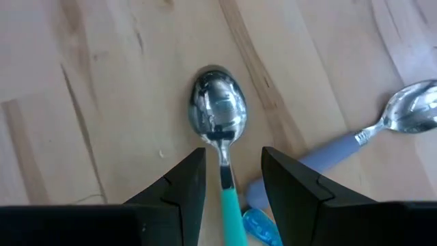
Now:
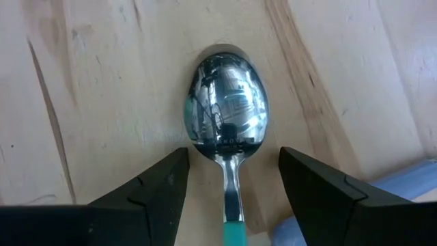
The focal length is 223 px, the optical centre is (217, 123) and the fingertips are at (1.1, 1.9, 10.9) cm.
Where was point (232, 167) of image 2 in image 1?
[223, 148]
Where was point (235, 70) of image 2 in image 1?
[222, 83]
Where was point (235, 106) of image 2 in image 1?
[224, 110]
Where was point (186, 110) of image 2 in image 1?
[189, 114]
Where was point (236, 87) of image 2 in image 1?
[224, 95]
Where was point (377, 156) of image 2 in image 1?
[316, 133]
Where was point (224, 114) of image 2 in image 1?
[216, 115]
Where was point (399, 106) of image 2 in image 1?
[328, 99]
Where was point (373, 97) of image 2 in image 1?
[310, 93]
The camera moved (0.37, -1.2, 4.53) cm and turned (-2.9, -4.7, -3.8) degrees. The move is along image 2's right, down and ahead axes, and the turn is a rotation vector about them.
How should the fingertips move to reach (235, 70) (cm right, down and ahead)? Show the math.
In image 1: (222, 83)
Lens distortion: small
Corrected for the turn = (222, 83) rotated by (2.9, 4.7, 3.8) degrees = (244, 72)
Shift in x = 244 - 235 = 9 px, too small to triangulate
Depth ≈ 9.6 cm
Right of the camera = (x - centre x) * depth / focal length = (235 - 217) * 9.6 / 223 = 0.8 cm
Down from the camera = (y - centre y) * depth / focal length = (70 - 123) * 9.6 / 223 = -2.3 cm
From the fingertips = (right, down, depth) - fingertips = (0.8, -2.3, 9.6) - (1.1, 1.9, 10.9) = (-0.3, -4.2, -1.3) cm
Would closing now pinch that exact spot? no
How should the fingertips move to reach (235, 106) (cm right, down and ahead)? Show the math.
In image 1: (224, 110)
Lens distortion: small
Corrected for the turn = (224, 110) rotated by (2.9, 4.7, 3.8) degrees = (244, 100)
Shift in x = 244 - 235 = 9 px, too small to triangulate
Depth ≈ 9.2 cm
Right of the camera = (x - centre x) * depth / focal length = (235 - 217) * 9.2 / 223 = 0.7 cm
Down from the camera = (y - centre y) * depth / focal length = (106 - 123) * 9.2 / 223 = -0.7 cm
From the fingertips = (right, down, depth) - fingertips = (0.7, -0.7, 9.2) - (1.1, 1.9, 10.9) = (-0.4, -2.6, -1.7) cm
Would closing now pinch that exact spot? no
